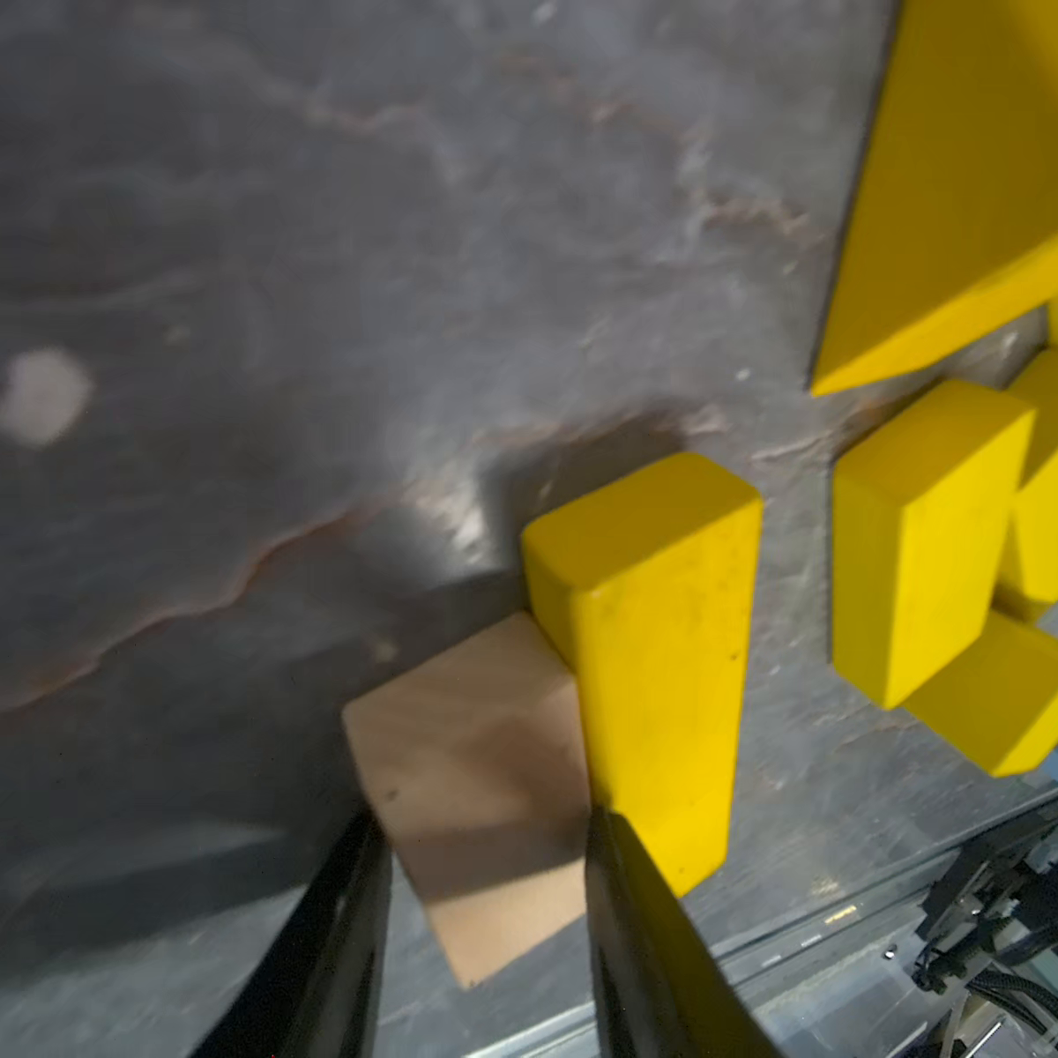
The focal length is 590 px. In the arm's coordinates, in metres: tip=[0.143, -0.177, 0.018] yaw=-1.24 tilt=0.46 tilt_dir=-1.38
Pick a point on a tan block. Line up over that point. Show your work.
Tan block: pixel (470, 786)
Going straight down, the gripper lands at: (480, 848)
Error right in the image ≈ -0.004 m
Error up in the image ≈ 0.023 m
Image right, in the arm's axes = (cos(yaw), sin(yaw)) = (cos(-1.24), sin(-1.24)) = (0.325, -0.946)
Image up, in the arm's axes = (-sin(yaw), cos(yaw)) = (0.946, 0.325)
Move = error right × image right + error up × image up = -0.004 × (0.325, -0.946) + 0.023 × (0.946, 0.325) = (0.020, 0.011) m
Goal = tip + move = (0.143, -0.177) + (0.020, 0.011) = (0.163, -0.166) m
Length of the move = √(0.020² + 0.011²) = 0.023 m
Lined up to begin with (within 0.02 m)? 0.023 ≥ 0.02, so no
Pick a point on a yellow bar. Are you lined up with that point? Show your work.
Yellow bar: pixel (651, 659)
Going straight down, the gripper lands at: (480, 848)
Error right in the image ≈ 0.022 m
Error up in the image ≈ 0.036 m
Image right, in the arm's axes = (cos(yaw), sin(yaw)) = (cos(-1.24), sin(-1.24)) = (0.325, -0.946)
Image up, in the arm's axes = (-sin(yaw), cos(yaw)) = (0.946, 0.325)
Move = error right × image right + error up × image up = 0.022 × (0.325, -0.946) + 0.036 × (0.946, 0.325) = (0.041, -0.009) m
Goal = tip + move = (0.143, -0.177) + (0.041, -0.009) = (0.184, -0.186) m
Length of the move = √(0.041² + (-0.009)²) = 0.042 m
Lined up (within 0.02 m)? 0.042 ≥ 0.02, so no
